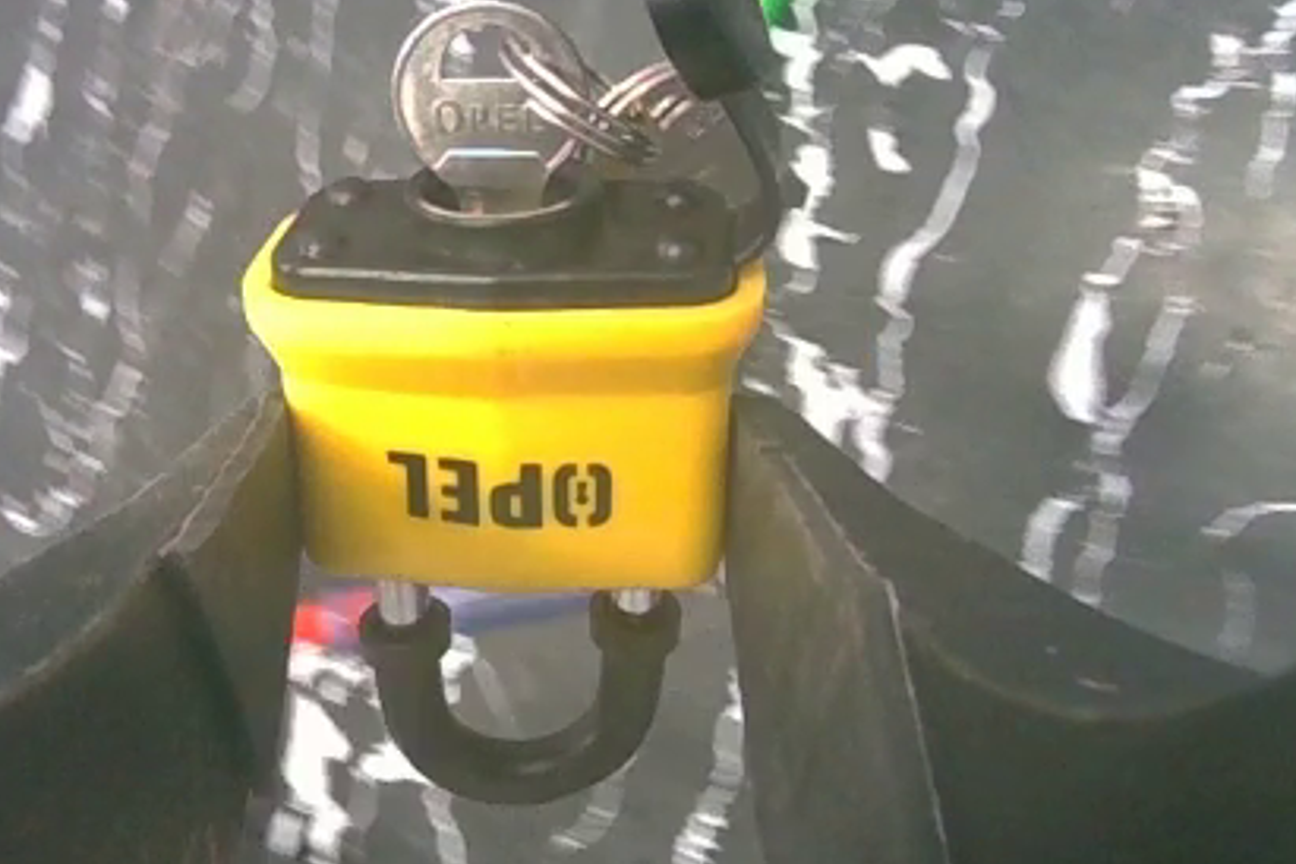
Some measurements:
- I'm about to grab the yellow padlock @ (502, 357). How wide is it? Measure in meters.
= 0.043
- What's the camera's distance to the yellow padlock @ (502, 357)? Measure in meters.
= 0.127
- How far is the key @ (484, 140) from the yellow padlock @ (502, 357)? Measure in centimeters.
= 2.1
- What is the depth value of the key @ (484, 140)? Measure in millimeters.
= 131
